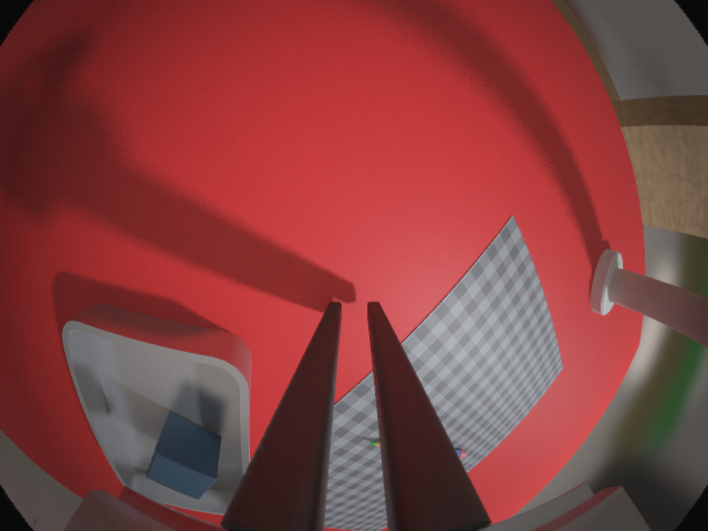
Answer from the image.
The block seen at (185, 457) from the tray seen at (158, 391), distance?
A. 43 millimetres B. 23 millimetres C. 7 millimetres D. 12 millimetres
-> A
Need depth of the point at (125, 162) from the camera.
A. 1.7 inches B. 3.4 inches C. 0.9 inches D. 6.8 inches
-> B
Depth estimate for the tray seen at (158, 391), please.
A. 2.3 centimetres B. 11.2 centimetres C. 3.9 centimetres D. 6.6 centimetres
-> B
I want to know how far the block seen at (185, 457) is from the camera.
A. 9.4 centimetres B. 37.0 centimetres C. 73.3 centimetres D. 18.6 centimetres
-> A
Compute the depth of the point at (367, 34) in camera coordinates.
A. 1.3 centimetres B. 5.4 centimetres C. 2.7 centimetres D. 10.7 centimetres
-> D
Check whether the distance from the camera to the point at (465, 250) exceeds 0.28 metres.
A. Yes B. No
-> B
